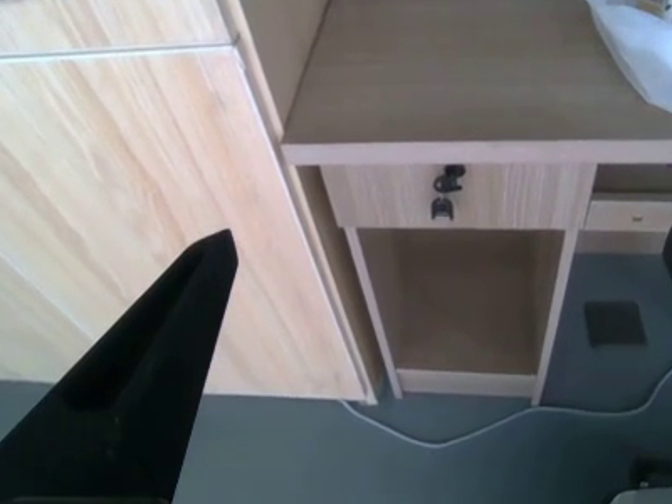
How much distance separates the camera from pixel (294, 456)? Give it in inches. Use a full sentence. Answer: The range from the camera to pixel (294, 456) is 40.0 inches.
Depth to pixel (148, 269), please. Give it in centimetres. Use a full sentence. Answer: Looking through the camera, pixel (148, 269) is about 73.6 centimetres away.
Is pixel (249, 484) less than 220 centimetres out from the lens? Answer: Yep
